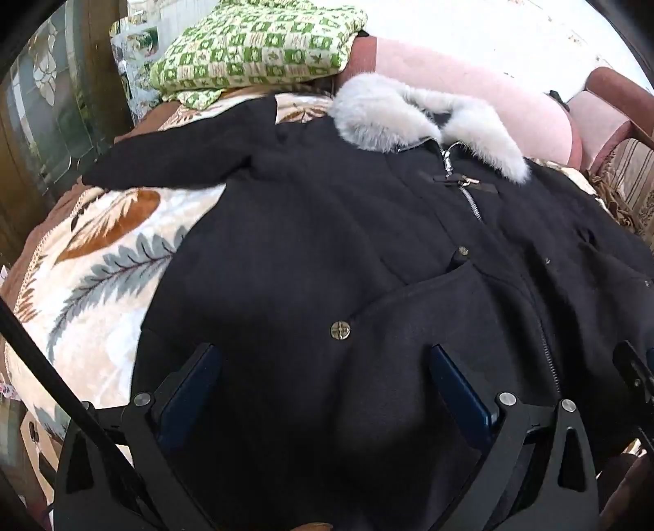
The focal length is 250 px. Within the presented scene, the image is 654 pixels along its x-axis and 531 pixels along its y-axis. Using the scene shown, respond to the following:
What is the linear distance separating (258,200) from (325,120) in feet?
0.922

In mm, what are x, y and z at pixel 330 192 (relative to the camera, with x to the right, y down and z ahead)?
(4, -69, 209)

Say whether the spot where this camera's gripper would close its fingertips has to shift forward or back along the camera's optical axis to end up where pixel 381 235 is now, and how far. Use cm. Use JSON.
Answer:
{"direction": "forward", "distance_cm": 5.4}

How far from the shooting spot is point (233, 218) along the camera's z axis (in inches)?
6.67

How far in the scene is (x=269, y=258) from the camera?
0.493 ft

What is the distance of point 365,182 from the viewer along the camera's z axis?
24.9cm

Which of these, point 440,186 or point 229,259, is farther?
point 440,186

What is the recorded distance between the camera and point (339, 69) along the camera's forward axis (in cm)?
39.6

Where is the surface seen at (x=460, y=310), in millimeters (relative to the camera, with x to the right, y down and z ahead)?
(78, 22, 130)

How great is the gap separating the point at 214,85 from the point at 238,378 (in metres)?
0.634

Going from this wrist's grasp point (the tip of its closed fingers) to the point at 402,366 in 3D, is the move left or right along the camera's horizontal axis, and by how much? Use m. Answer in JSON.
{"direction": "right", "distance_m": 0.035}

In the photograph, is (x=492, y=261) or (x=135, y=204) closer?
(x=492, y=261)

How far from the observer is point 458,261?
0.574 feet

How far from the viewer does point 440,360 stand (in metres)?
0.098

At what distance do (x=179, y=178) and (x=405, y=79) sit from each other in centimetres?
53.0

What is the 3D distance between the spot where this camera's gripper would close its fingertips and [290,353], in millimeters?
26

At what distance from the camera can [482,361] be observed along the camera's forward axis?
113 mm

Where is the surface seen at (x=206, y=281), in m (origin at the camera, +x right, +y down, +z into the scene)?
(-0.069, 0.005, 0.133)

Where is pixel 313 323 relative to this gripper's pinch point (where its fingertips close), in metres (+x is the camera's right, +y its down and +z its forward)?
(-0.006, -0.010, -0.011)

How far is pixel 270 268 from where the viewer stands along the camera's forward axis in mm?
145

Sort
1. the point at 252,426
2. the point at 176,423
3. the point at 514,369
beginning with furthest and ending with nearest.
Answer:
the point at 514,369 > the point at 252,426 > the point at 176,423

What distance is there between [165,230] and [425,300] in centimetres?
22.9

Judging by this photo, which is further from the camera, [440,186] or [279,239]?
[440,186]

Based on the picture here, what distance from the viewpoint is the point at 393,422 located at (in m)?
0.089

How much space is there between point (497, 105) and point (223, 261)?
2.306ft

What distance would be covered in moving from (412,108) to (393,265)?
1.114 ft

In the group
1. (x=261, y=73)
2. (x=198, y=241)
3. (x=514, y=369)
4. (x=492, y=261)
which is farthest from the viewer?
(x=261, y=73)
